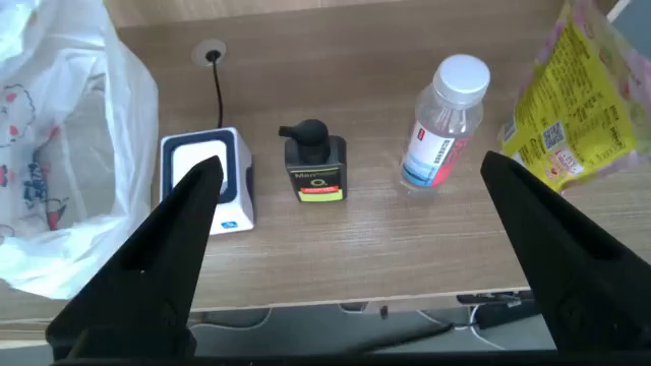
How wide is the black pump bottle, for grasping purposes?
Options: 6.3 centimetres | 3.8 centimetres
6.3 centimetres
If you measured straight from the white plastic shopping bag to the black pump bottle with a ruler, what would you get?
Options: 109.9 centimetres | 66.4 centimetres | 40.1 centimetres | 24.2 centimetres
40.1 centimetres
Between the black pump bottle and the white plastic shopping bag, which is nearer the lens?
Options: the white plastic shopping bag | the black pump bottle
the black pump bottle
